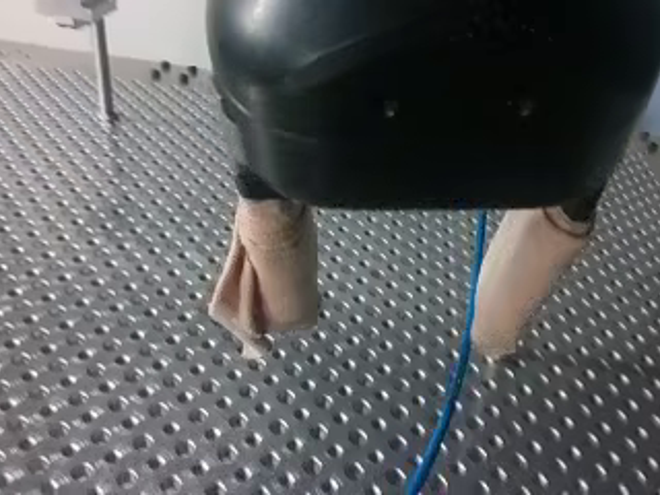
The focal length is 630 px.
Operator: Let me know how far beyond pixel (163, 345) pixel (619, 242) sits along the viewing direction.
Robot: 13.7 cm behind.
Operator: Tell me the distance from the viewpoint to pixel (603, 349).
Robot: 38.1 cm.
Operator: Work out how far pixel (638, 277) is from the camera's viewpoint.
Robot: Around 45.3 cm.
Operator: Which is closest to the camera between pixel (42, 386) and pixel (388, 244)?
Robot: Pixel (42, 386), by the look of it.
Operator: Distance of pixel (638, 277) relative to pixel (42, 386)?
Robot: Just about 39.7 cm.
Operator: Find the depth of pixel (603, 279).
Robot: Maybe 44.7 cm.
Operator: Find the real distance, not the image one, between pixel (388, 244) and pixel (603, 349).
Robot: Approximately 16.4 cm.
